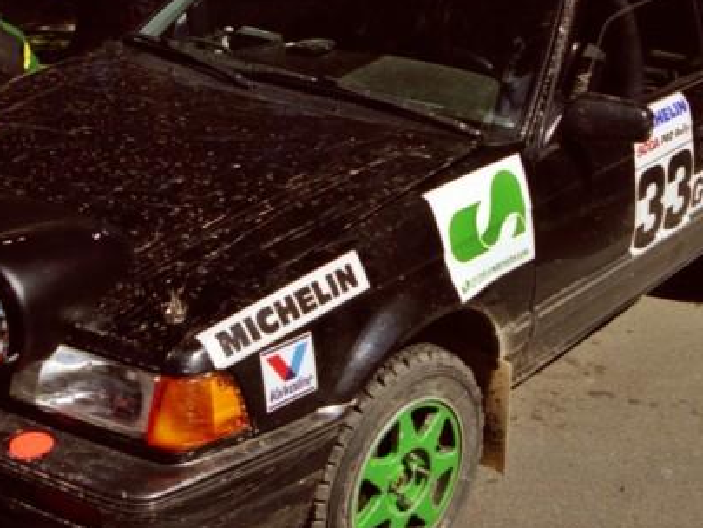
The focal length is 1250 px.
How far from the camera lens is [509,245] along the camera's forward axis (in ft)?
12.0

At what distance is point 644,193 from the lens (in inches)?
168

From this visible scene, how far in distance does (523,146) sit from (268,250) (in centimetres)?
101

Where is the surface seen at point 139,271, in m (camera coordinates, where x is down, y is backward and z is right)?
(0.02, -3.02, -0.51)

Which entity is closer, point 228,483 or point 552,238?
point 228,483

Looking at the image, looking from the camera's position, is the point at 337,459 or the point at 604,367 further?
the point at 604,367

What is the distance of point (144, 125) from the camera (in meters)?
3.74

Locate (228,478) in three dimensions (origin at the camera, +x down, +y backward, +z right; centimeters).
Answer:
(49, -288, -28)

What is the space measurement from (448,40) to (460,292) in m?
0.98

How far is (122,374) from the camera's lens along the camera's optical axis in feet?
9.47

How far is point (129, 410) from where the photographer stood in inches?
114

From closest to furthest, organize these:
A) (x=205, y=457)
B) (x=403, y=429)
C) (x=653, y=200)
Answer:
1. (x=205, y=457)
2. (x=403, y=429)
3. (x=653, y=200)

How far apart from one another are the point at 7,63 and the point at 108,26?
3488mm

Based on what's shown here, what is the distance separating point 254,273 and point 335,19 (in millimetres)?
1495

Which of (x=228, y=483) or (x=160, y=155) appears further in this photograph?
(x=160, y=155)

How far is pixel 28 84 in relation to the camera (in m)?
4.20

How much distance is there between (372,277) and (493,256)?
0.56 m

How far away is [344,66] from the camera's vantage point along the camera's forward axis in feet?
13.3

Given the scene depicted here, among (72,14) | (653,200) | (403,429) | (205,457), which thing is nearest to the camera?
(205,457)

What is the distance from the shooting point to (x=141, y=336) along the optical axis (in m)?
2.86

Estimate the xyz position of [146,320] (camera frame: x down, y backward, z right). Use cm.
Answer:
(13, -289, -47)

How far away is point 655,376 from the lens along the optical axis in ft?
16.3

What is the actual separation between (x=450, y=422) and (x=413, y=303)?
1.55 ft
